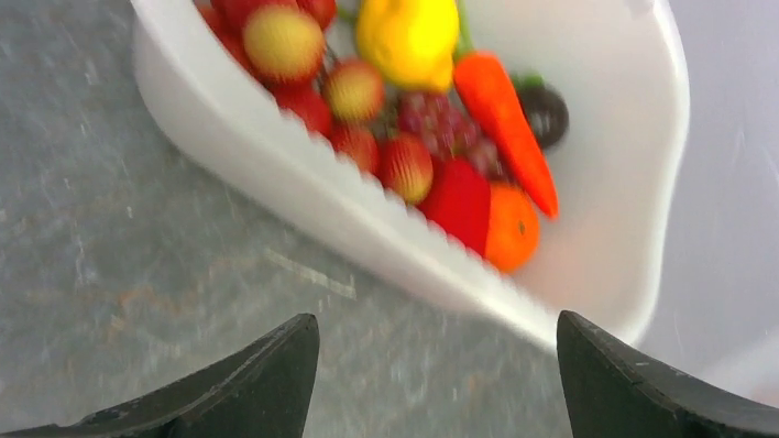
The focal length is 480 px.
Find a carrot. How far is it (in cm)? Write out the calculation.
Location: (484, 87)
Edges: (478, 125), (518, 102)
Span in the image = sqrt((518 - 478)^2 + (125 - 102)^2) = 46 px
Physical span: about 3.6 cm
Depth = focal length * physical span / span in the image = 480 * 3.6 / 46 = 37.6 cm
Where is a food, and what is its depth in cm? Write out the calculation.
Location: (354, 90)
Edges: (353, 58), (353, 121)
Span in the image = 121 - 58 = 63 px
Physical span: about 3.5 cm
Depth = focal length * physical span / span in the image = 480 * 3.5 / 63 = 26.7 cm
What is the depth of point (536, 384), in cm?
45.4
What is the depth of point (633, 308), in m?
0.303
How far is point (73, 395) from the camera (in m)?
0.232
